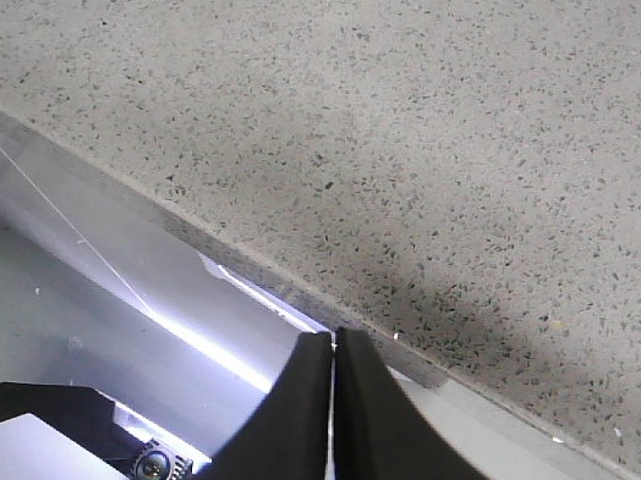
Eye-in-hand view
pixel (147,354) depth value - 102.9 cm
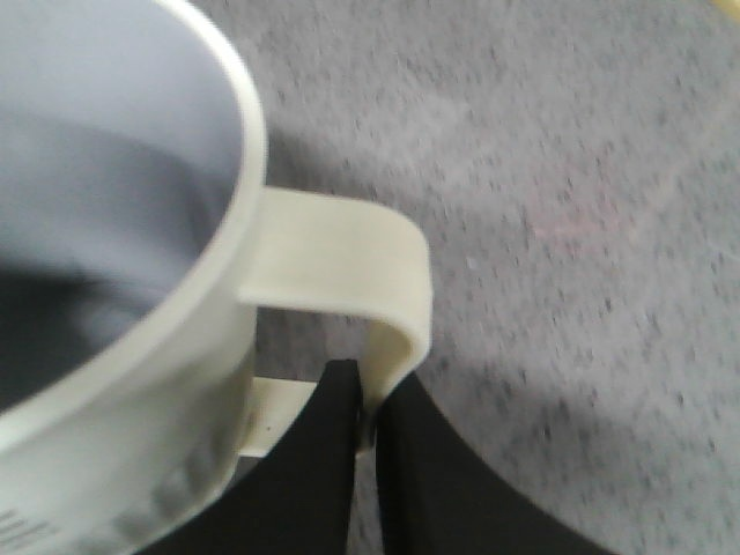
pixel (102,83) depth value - 11.1 cm
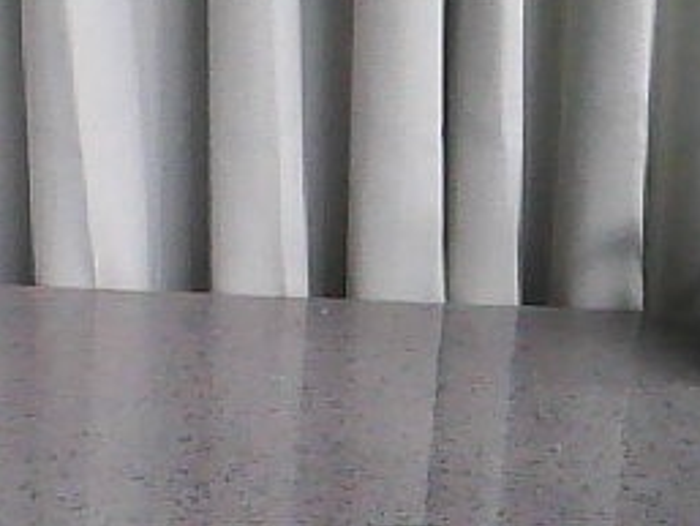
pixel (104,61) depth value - 77.8 cm
